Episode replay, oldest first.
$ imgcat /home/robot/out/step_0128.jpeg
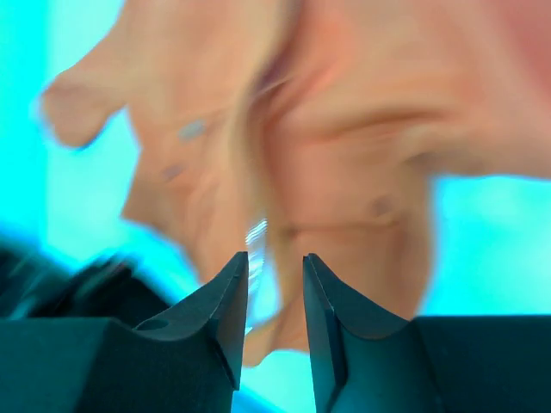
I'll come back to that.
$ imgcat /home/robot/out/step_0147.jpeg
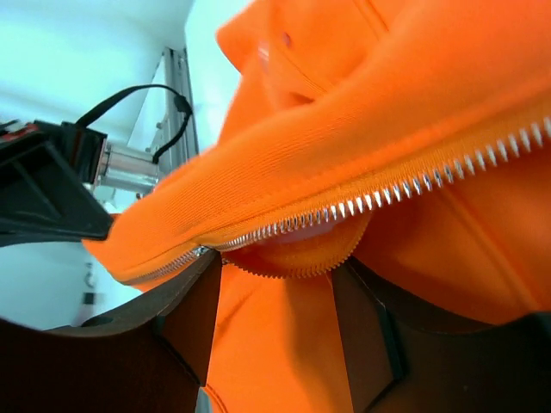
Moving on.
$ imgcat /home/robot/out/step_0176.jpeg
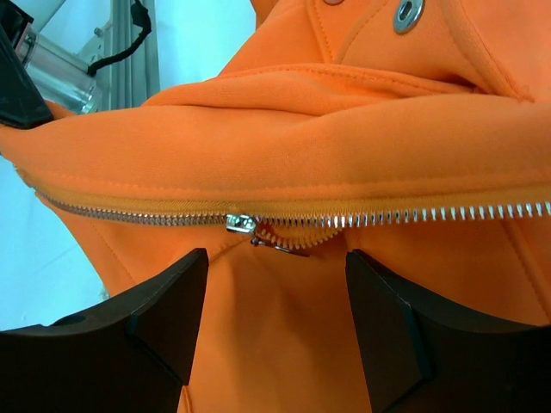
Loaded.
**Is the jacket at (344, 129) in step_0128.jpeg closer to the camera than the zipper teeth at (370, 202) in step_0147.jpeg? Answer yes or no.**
no

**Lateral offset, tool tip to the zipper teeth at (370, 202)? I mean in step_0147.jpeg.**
3.0 centimetres right

